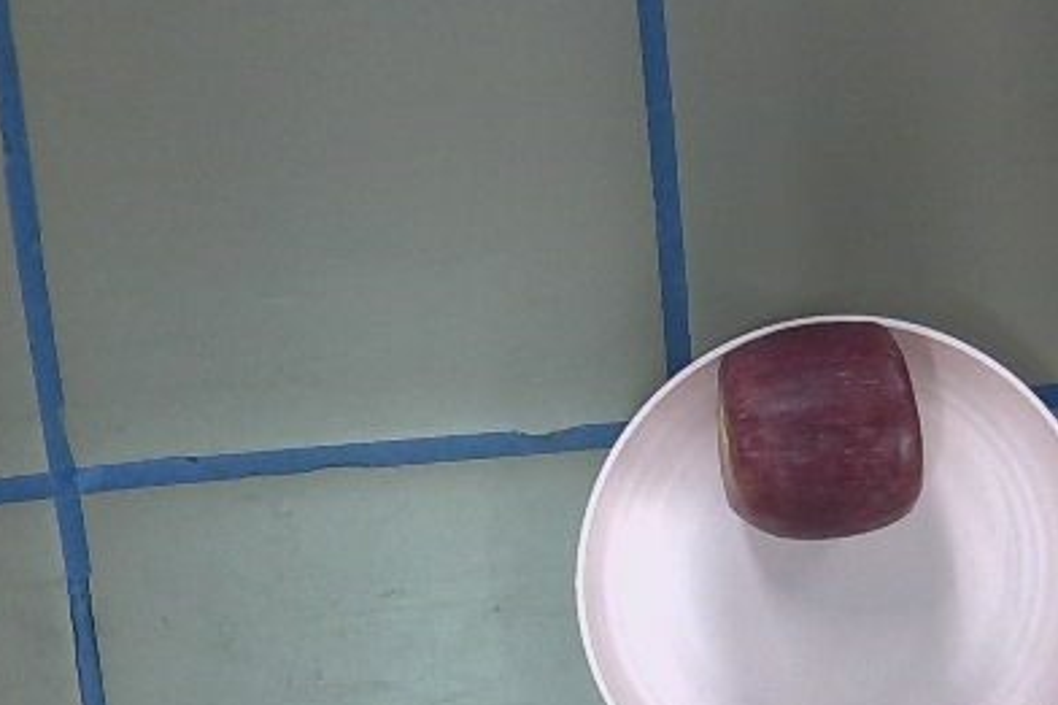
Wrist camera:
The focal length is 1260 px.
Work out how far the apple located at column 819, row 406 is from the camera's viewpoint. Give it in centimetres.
About 40.8 centimetres
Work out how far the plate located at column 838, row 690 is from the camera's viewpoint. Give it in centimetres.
About 49.9 centimetres
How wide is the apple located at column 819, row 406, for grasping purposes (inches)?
About 2.5 inches
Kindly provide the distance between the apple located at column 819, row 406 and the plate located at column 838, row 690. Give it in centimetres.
About 14.0 centimetres
